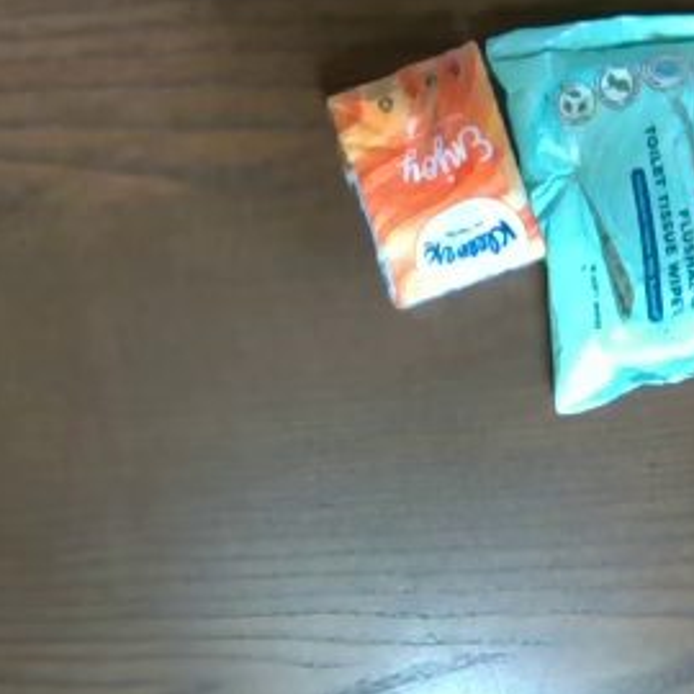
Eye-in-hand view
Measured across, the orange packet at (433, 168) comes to 5.1 centimetres.
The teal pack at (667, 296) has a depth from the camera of 25.8 centimetres.
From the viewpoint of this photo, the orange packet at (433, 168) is 27.1 centimetres away.
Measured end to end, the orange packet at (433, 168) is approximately 7.4 centimetres.
